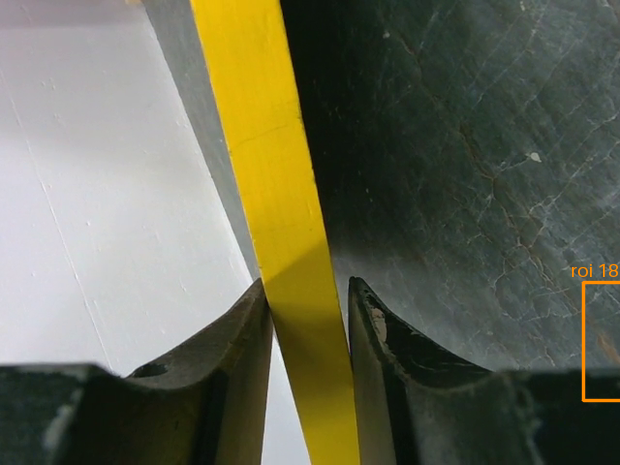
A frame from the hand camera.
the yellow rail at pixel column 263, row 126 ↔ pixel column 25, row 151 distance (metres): 0.668
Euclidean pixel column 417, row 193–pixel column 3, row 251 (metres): 0.607
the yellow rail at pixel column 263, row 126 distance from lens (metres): 0.108
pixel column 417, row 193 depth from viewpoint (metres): 0.249
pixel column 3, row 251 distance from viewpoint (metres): 0.593
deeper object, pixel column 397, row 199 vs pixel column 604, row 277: pixel column 397, row 199
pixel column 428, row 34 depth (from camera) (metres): 0.201
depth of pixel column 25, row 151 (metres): 0.626
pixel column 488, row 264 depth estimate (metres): 0.217
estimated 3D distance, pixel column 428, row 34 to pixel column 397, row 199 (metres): 0.100
